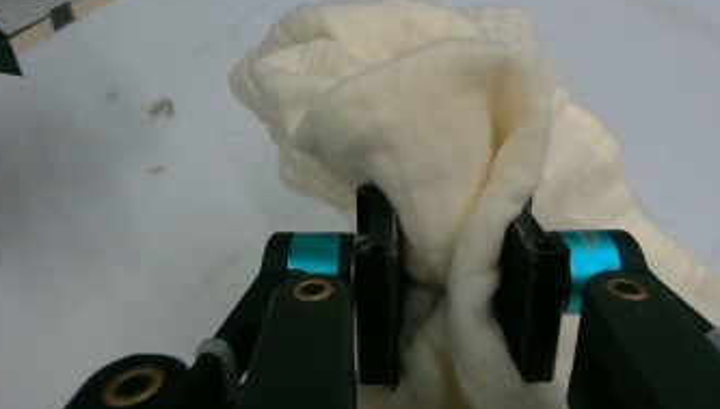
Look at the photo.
deeper object, the spot at pixel (563, 11) vs the spot at pixel (336, 139) ... spot at pixel (563, 11)
the cream cloth near (420, 133) depth (from camera) (cm) ... 9
distance from camera to the spot at pixel (459, 24) (cm) ... 12
the spot at pixel (578, 384) depth from viewpoint (cm) ... 7
camera-to-spot at pixel (342, 70) distance (cm) ... 13
more distant: the spot at pixel (524, 358) or the spot at pixel (347, 202) ... spot at pixel (347, 202)
